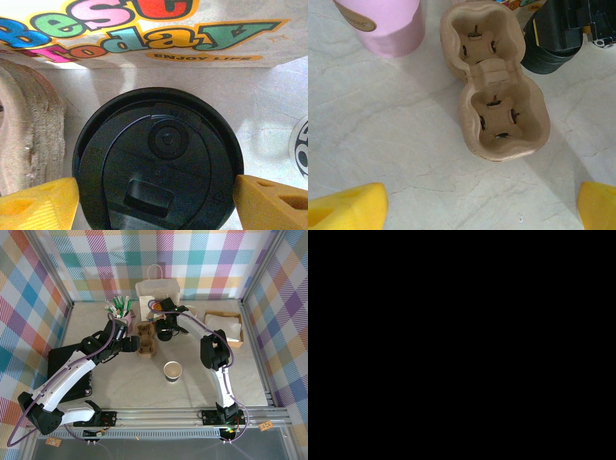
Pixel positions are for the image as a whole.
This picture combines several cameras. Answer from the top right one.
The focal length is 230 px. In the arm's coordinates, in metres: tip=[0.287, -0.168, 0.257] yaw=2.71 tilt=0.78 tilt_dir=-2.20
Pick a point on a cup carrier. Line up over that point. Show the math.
Cup carrier: pixel (495, 81)
Going straight down, the gripper lands at: (449, 186)
Offset right in the image ≈ 0.048 m
Offset up in the image ≈ 0.125 m
Image right, in the arm's axes = (cos(yaw), sin(yaw)) = (cos(2.71), sin(2.71)) = (-0.908, 0.418)
Image up, in the arm's axes = (-sin(yaw), cos(yaw)) = (-0.418, -0.908)
Move = offset right × image right + offset up × image up = 0.048 × (-0.908, 0.418) + 0.125 × (-0.418, -0.908) = (-0.096, -0.093) m
Goal = tip + move = (0.287, -0.168) + (-0.096, -0.093) = (0.191, -0.261) m
Distance to move = √((-0.096)² + (-0.093)²) = 0.134 m
Lined up before moving (within 0.02 m)? 0.134 ≥ 0.02, so no
